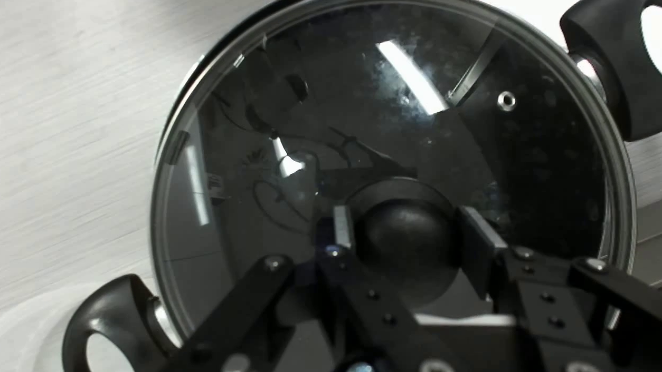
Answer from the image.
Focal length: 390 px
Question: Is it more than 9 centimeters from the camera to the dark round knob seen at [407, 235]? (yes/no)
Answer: Yes.

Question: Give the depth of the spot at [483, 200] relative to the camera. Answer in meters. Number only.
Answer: 0.198

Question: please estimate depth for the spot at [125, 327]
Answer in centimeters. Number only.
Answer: 21.6

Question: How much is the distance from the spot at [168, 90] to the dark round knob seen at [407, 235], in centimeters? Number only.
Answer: 23.5

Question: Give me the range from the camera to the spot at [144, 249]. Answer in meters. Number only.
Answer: 0.315

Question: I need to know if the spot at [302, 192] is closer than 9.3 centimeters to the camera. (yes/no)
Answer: No.

